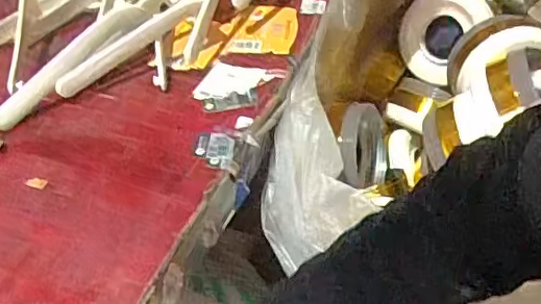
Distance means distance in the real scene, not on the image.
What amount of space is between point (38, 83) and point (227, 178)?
0.653ft

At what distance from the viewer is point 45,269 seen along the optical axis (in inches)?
16.68

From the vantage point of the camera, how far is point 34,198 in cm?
47.4

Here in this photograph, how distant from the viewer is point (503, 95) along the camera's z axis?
0.653m

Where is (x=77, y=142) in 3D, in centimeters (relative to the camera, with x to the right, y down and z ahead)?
(-17.1, -0.9, 52.0)

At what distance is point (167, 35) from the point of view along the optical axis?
1.967 ft

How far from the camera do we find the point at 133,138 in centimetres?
52.2

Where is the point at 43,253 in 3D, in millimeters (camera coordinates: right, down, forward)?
(-167, 75, 433)

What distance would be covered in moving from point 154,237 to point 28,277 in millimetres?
92

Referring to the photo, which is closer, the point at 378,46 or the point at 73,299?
the point at 73,299

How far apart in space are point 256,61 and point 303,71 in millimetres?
49

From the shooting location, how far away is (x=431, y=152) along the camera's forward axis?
681 mm

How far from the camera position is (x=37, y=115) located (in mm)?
549

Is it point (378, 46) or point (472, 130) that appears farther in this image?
point (378, 46)

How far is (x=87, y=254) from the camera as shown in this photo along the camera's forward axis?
43.1 cm

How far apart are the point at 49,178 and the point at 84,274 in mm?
108

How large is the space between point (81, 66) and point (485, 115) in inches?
17.07

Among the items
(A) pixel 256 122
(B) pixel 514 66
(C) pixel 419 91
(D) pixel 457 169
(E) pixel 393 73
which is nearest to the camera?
(D) pixel 457 169

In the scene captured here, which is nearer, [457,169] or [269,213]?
[457,169]

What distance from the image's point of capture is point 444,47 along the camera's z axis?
791 millimetres

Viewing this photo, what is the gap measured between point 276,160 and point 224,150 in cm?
7.0

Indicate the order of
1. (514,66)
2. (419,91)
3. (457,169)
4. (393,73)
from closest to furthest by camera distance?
(457,169) → (514,66) → (419,91) → (393,73)

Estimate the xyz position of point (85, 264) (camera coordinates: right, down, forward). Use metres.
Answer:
(-0.133, 0.082, 0.425)
